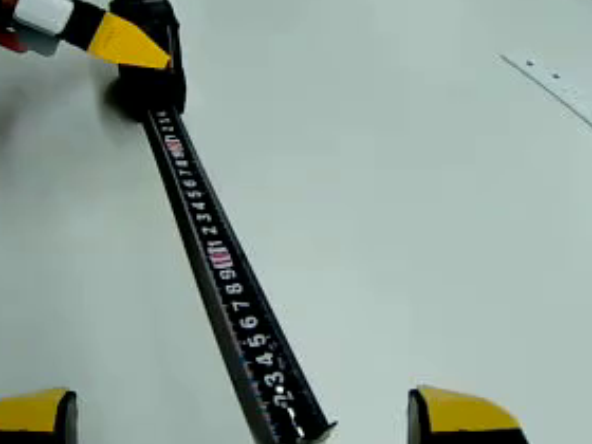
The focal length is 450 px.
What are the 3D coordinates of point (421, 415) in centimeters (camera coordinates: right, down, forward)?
(3.0, 4.5, 9.4)

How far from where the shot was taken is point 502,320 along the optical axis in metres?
0.220

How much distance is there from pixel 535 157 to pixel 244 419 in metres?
0.290

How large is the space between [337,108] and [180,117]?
0.395 feet

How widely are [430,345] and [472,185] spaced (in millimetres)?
131

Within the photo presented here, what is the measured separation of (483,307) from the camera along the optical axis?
0.739 ft

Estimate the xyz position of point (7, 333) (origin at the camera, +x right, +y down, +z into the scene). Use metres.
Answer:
(-0.143, 0.060, 0.187)

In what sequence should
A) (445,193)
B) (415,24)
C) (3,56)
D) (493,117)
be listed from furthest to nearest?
(415,24) → (3,56) → (493,117) → (445,193)

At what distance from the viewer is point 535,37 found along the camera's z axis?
510 mm

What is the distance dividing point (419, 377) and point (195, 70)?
0.301 m

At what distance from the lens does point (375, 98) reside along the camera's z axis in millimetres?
353

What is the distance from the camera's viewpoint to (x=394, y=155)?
30.5 centimetres

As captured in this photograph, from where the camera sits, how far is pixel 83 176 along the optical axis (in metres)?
0.267

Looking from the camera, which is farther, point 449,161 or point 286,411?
point 449,161

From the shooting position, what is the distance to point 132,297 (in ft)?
0.696

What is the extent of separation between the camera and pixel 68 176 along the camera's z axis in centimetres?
26.5

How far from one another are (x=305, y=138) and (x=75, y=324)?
0.194 meters

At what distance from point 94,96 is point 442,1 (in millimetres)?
485

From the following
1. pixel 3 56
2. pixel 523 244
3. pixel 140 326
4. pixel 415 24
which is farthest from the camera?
pixel 415 24

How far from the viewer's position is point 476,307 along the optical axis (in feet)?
0.737

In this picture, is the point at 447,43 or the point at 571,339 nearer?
the point at 571,339

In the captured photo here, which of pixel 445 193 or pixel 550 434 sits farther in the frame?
pixel 445 193

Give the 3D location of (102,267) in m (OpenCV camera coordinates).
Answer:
(-0.102, 0.026, 0.222)
